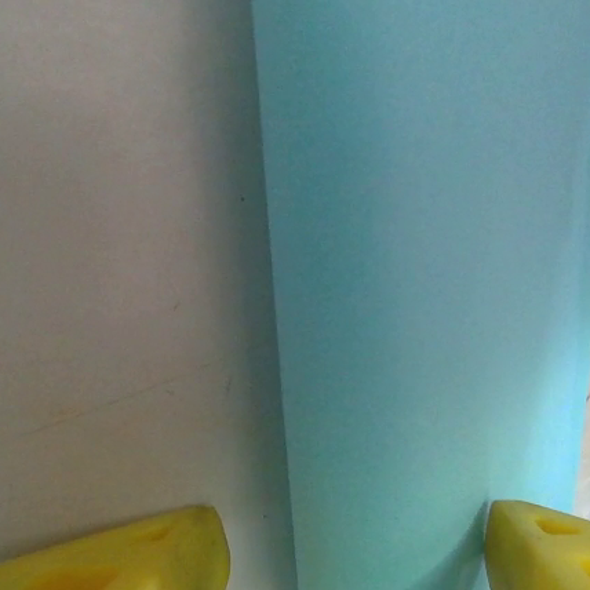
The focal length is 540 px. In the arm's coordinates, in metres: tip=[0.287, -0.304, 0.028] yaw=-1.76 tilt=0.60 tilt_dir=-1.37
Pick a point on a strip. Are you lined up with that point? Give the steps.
Strip: pixel (428, 314)
Going straight down, the gripper lands at: (332, 515)
Error right in the picture ≈ 0.021 m
Error up in the picture ≈ 0.035 m
Picture right, in the arm's axes = (cos(yaw), sin(yaw)) = (cos(-1.76), sin(-1.76)) = (-0.188, -0.982)
Picture up, in the arm's axes = (-sin(yaw), cos(yaw)) = (0.982, -0.188)
Move = error right * picture right + error up * picture up = 0.021 * (-0.188, -0.982) + 0.035 * (0.982, -0.188) = (0.030, -0.027) m
Target = tip + move = (0.287, -0.304) + (0.030, -0.027) = (0.317, -0.331) m
Distance to move = sqrt(0.030^2 + (-0.027)^2) = 0.040 m
Lined up (within 0.02 m)? 0.040 >= 0.02, so no
